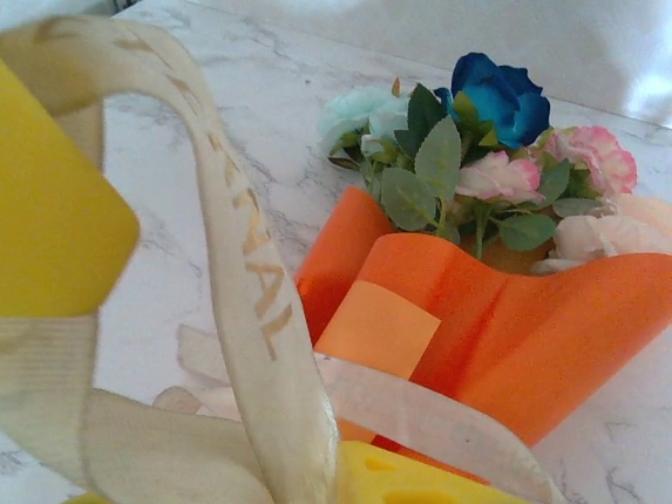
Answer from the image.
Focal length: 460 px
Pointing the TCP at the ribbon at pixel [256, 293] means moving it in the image up.
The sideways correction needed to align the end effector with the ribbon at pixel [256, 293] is 7 millimetres left.
